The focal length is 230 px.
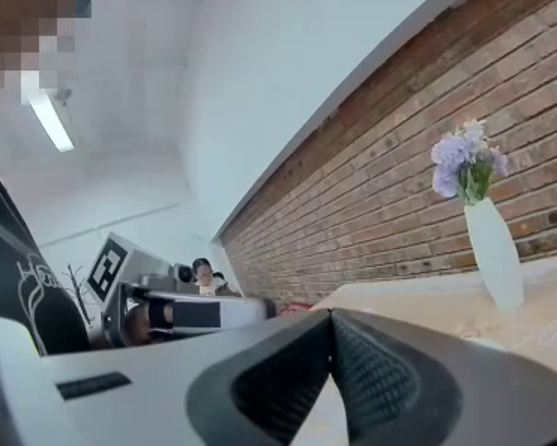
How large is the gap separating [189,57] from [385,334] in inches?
108.09

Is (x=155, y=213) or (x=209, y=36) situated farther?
(x=155, y=213)

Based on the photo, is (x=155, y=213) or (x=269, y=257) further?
(x=155, y=213)

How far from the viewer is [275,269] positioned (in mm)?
2019

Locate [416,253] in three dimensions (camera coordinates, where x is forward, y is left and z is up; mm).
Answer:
(753, -514, -125)

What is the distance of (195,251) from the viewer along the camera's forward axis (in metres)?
3.57

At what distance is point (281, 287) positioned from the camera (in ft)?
6.70

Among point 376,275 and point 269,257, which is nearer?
point 376,275

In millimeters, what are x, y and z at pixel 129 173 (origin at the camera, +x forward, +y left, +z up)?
(3513, 2474, 752)

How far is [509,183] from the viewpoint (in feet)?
1.34

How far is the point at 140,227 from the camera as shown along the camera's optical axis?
3.50 meters

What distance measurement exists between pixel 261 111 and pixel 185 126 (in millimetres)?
2104

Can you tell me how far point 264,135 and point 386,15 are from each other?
2.712 feet

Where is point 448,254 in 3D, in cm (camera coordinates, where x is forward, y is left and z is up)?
(64.0, -57.3, -12.3)

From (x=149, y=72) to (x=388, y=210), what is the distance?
2732mm

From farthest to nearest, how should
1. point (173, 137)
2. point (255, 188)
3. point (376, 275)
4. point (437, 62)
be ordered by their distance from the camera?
1. point (173, 137)
2. point (255, 188)
3. point (376, 275)
4. point (437, 62)

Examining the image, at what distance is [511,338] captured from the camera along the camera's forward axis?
0.711ft

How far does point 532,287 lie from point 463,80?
1.843ft

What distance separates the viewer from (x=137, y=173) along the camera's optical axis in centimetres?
353.9

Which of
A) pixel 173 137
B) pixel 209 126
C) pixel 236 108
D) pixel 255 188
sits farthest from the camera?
pixel 173 137

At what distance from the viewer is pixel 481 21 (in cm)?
30.4

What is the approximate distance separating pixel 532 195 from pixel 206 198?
2888 mm

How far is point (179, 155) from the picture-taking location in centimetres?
367.1
